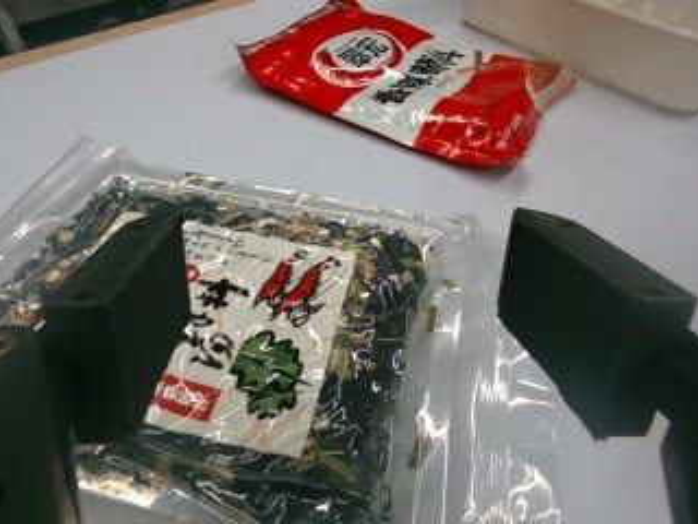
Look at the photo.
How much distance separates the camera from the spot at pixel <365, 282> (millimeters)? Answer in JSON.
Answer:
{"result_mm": 209}
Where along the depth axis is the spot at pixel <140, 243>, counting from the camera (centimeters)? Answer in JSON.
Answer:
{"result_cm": 8.9}
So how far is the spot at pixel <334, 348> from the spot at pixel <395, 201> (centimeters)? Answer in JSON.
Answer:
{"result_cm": 11.0}
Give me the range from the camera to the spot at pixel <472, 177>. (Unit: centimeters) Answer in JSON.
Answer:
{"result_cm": 28.4}
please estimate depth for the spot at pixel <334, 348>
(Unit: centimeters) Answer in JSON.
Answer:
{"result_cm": 18.3}
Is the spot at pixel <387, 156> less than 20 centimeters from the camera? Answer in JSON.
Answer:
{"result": false}
